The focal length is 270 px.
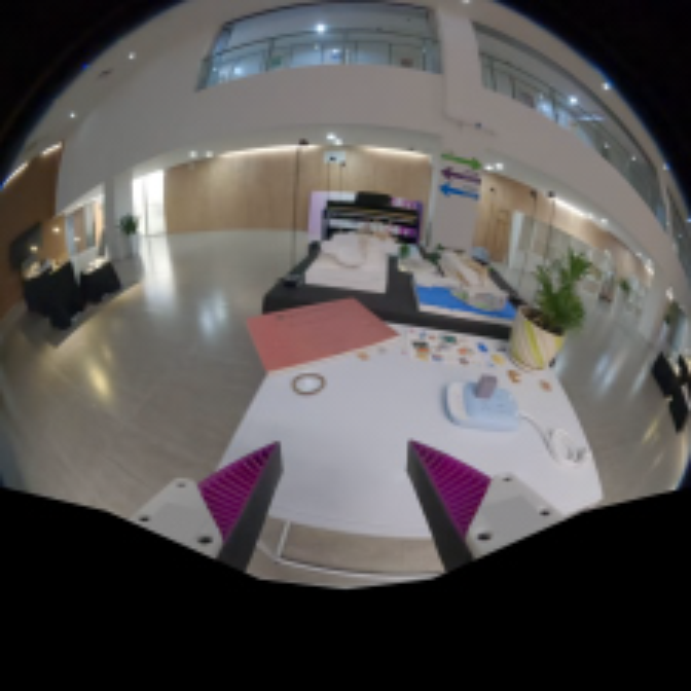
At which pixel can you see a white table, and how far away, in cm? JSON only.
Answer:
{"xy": [371, 417], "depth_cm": 51.3}

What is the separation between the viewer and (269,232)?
554.9cm

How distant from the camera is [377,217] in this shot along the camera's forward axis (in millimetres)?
3562

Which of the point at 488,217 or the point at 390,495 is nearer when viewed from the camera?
the point at 390,495

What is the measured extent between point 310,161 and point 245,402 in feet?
16.955

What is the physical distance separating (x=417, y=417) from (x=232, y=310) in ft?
7.839

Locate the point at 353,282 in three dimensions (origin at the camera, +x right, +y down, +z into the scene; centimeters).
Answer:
(3.0, -25.7, 109.8)

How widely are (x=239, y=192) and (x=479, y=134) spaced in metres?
4.965

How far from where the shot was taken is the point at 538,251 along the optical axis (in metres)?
4.310

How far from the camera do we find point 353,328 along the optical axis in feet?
2.522

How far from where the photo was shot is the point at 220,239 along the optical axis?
5.054 m

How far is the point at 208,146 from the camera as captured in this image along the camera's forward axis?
3.454 meters

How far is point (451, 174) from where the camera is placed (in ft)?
9.316

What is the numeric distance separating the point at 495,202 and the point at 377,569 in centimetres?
596.0

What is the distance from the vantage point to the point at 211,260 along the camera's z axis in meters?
3.764

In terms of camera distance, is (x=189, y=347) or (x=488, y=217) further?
(x=488, y=217)

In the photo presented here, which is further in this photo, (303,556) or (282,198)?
(282,198)

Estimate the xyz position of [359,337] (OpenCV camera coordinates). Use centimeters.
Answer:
(3.7, -1.8, 73.3)
